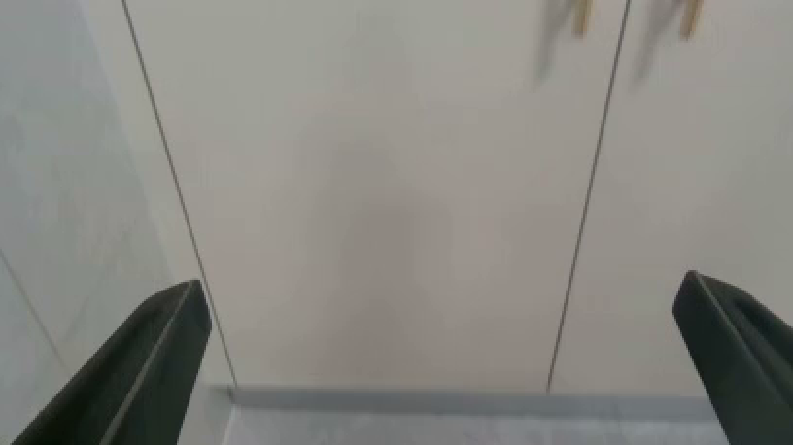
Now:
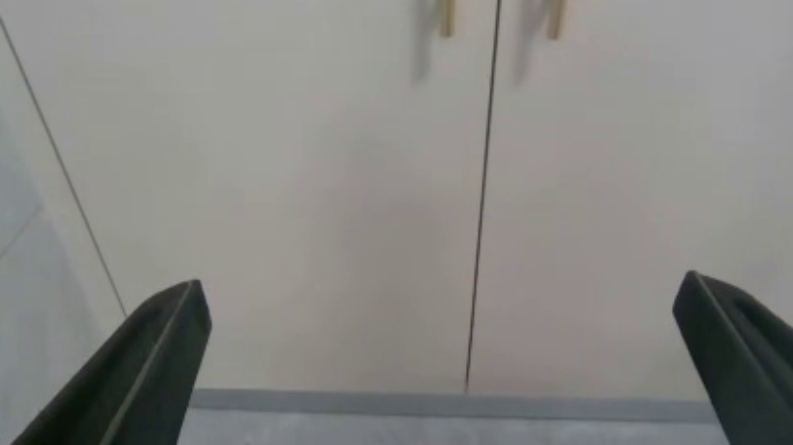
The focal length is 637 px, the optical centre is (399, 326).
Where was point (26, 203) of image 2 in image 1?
[135, 201]
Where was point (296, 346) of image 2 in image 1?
[383, 345]
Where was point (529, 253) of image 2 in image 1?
[628, 251]
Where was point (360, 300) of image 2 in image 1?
[453, 298]
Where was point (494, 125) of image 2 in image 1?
[610, 123]
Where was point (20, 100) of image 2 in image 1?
[138, 98]
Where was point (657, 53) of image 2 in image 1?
[782, 52]
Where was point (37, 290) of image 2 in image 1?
[142, 288]
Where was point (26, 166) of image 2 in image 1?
[135, 164]
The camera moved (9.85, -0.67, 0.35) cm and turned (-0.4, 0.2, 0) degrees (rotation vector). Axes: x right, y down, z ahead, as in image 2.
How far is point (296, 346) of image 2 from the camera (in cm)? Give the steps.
In image 1: (383, 345)
Lens distortion: small
Without the rotation = (383, 345) rotated by (0.4, -0.2, 0) degrees = (381, 341)
Parallax in x = 381 - 296 = 85 px
Pixels from centre = 381 - 399 = -18 px
Depth = (focal length · move right - pixels from centre · move ahead) / parallax = (637 · 9.85 - (-18) · 0.35) / 85 = (6274.45 - (-6.3)) / 85 = 6280.75 / 85 = 73.9 cm
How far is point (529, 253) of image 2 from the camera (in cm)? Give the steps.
In image 1: (628, 251)
Lens distortion: small
Without the rotation = (628, 251) rotated by (0.4, -0.2, 0) degrees = (626, 247)
Parallax in x = 626 - 529 = 97 px
Pixels from centre = 626 - 399 = 227 px
Depth = (focal length · move right - pixels from centre · move ahead) / parallax = (637 · 9.85 - 227 · 0.35) / 97 = (6274.45 - 79.45) / 97 = 6195 / 97 = 63.9 cm
